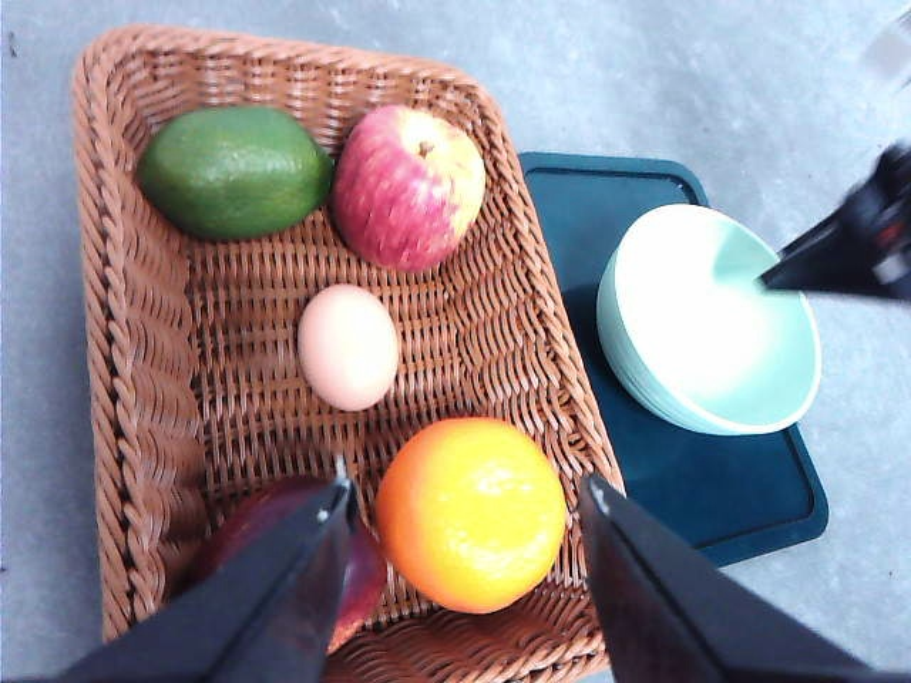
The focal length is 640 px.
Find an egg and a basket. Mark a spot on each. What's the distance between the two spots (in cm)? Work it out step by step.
Egg: at (346, 333), depth: about 27.9 cm
Basket: at (207, 413), depth: about 27.9 cm
Difference across the image: about 6.9 cm
Depth difference = 27.9 - 27.9 = 0.0 cm
Straight-line distance = sqrt(difference across the image^2 + depth difference^2) = sqrt(6.9^2 + 0.0^2) = 6.9 cm
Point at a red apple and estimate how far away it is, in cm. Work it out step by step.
Pixel: (409, 174)
Edge pixels: (379, 263), (434, 117)
Span in pixels = sqrt((434 - 379)^2 + (263 - 117)^2) = 156 px
Physical span: about 7.5 cm
Distance = focal length * physical span / span in pixels = 640 * 7.5 / 156 = 30.8 cm
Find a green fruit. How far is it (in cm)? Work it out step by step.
Pixel: (235, 171)
Edge pixels: (138, 178), (332, 167)
Span in pixels = sqrt((332 - 138)^2 + (178 - 167)^2) = 194 px
Physical span: about 8.2 cm
Distance = focal length * physical span / span in pixels = 640 * 8.2 / 194 = 27.1 cm
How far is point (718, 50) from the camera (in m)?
0.58
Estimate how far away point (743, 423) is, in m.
0.35
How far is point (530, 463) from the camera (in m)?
0.26
